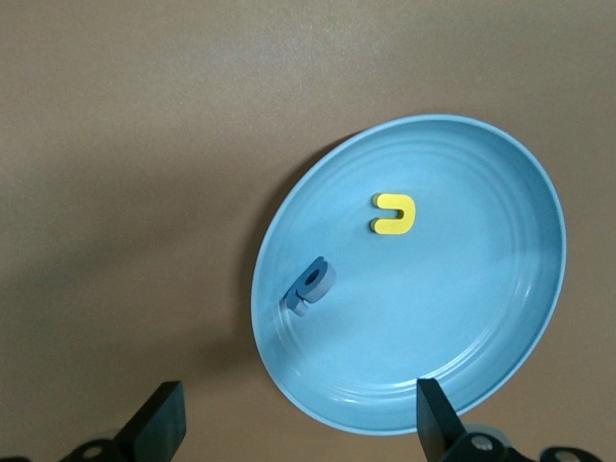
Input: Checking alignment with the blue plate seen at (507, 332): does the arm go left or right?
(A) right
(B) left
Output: A
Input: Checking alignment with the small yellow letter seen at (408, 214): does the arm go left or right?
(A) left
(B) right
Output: B
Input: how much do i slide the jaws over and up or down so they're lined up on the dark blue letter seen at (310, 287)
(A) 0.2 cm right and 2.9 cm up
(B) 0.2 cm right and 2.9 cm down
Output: A
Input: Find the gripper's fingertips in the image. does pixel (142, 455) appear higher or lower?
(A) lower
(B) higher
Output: A
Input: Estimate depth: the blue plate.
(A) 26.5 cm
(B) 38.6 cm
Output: A
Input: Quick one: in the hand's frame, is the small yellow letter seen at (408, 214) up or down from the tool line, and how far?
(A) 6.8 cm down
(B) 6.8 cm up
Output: B
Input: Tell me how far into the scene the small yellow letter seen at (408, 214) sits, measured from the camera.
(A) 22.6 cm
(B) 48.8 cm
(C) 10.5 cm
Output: A
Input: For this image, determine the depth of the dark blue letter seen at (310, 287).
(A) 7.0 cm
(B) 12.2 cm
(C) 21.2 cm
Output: C
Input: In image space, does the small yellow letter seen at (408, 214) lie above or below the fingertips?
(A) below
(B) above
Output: B
